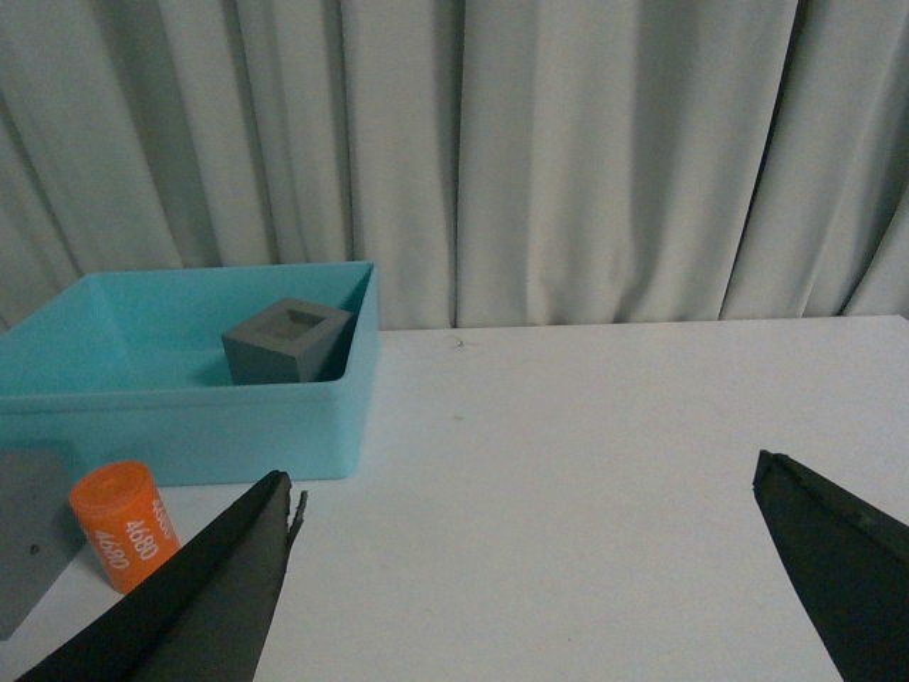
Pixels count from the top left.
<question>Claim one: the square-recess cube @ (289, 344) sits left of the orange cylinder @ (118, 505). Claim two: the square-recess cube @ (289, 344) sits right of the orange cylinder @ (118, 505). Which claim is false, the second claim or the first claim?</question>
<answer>the first claim</answer>
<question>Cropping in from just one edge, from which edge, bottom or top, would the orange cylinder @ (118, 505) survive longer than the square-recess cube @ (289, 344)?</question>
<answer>top</answer>
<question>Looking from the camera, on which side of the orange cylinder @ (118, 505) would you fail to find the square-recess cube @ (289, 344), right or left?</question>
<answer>left</answer>
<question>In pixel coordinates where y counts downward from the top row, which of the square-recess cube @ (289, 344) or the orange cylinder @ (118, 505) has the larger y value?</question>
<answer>the orange cylinder</answer>
